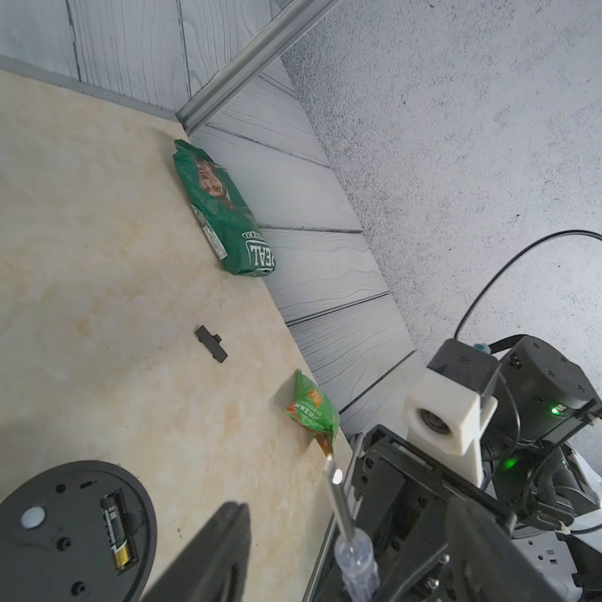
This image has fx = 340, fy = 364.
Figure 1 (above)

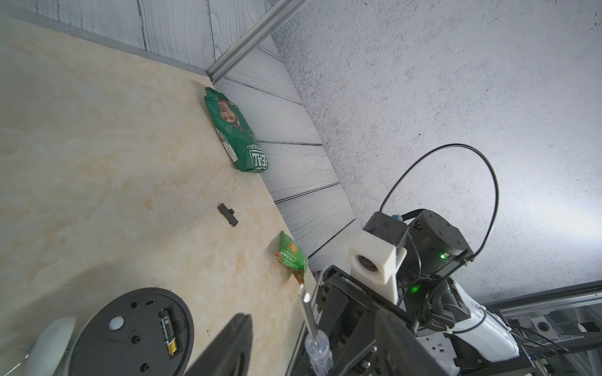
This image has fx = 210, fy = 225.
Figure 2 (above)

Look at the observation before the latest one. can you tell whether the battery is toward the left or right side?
left
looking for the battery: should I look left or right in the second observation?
left
